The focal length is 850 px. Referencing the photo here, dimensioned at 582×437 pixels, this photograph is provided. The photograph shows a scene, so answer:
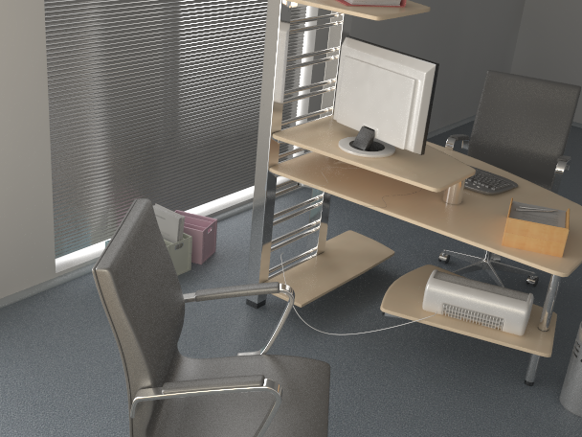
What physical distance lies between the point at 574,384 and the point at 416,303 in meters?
0.73

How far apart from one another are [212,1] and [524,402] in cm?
258

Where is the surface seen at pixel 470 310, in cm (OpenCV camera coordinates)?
(75, 38, 355)

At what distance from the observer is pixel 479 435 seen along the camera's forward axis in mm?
3340

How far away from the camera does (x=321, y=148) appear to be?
3.63 m

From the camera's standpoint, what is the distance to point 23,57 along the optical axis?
3643 mm

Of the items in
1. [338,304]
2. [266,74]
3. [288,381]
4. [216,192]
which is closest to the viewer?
[288,381]

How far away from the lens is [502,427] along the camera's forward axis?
134 inches

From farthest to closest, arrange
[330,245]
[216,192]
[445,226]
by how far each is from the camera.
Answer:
[216,192], [330,245], [445,226]

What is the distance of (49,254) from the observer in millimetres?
4086

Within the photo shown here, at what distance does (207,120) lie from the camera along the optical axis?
4.82m

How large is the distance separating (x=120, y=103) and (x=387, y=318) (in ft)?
5.57

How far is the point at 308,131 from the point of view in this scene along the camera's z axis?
3.83 meters

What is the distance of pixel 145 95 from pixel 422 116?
62.5 inches

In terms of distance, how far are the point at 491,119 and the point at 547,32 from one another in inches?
134

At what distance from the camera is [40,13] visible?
3647 millimetres

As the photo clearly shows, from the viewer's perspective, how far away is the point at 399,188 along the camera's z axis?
372cm

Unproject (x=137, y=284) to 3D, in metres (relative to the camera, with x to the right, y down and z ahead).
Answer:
(-0.42, 0.18, 2.30)

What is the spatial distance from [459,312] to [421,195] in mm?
523

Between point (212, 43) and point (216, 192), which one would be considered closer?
point (212, 43)

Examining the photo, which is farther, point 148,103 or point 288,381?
point 148,103

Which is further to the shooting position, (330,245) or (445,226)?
(330,245)

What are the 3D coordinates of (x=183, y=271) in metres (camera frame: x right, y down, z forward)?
(-0.56, 0.28, 4.38)
